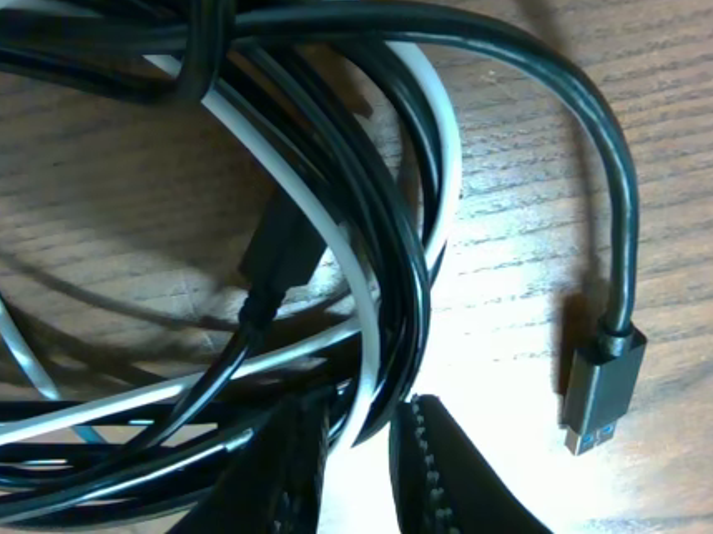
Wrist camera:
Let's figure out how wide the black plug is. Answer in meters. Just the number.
0.015
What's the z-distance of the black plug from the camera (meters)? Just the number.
0.124
